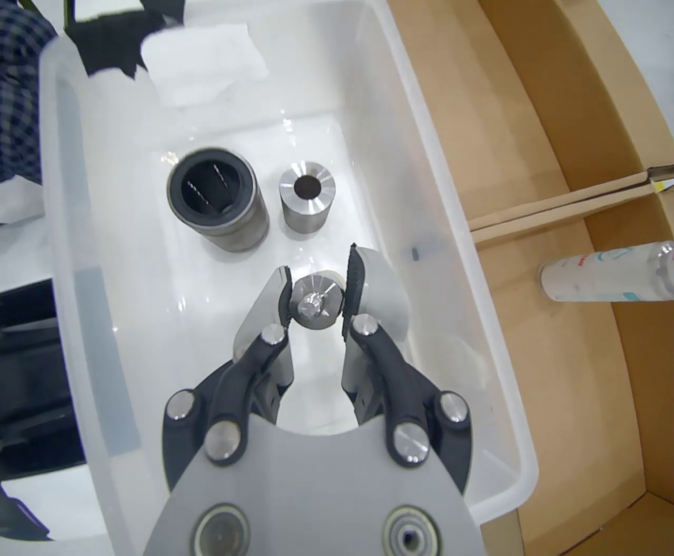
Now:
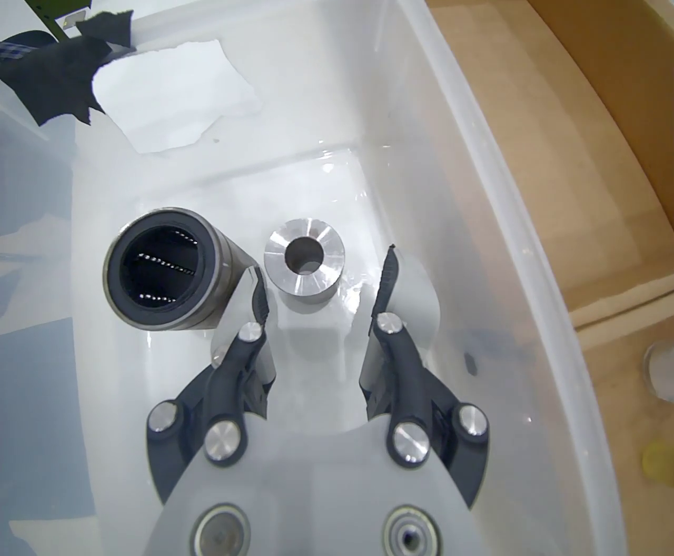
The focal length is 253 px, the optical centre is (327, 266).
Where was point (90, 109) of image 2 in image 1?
[137, 66]
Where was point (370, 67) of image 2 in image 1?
[352, 52]
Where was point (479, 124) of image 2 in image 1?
[419, 101]
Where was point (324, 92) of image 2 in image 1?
[316, 68]
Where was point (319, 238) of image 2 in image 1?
[318, 176]
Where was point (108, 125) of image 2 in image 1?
[144, 81]
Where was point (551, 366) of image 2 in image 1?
[451, 230]
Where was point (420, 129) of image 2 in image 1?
[386, 102]
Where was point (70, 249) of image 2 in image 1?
[90, 191]
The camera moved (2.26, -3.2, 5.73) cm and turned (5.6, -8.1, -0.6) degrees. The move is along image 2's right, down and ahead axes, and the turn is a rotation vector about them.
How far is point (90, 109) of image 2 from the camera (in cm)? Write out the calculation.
In image 1: (137, 66)
Lens distortion: too large to triangulate
Estimated depth ≈ 11.5 cm
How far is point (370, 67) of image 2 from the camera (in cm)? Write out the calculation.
In image 1: (352, 52)
Lens distortion: too large to triangulate
Estimated depth ≈ 12.8 cm
